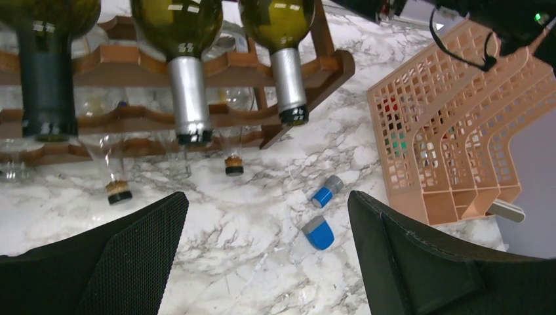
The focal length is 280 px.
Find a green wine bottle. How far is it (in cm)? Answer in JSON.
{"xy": [49, 22], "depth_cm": 18.7}
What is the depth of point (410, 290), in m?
0.08
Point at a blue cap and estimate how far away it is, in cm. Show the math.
Location: (317, 231)
Edge pixels: (311, 221), (328, 246)
Size in pixels = √((328 - 311)² + (246 - 221)²) = 30 px
Real size ≈ 5.3 cm
Distance from the camera = focal length × real size / size in pixels = 280 × 5.3 / 30 = 49.5 cm
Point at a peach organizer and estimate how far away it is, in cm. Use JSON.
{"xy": [440, 102], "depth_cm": 49.4}
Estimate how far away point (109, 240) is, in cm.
8.1
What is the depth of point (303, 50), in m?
0.63
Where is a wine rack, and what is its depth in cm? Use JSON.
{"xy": [117, 67], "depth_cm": 21.4}
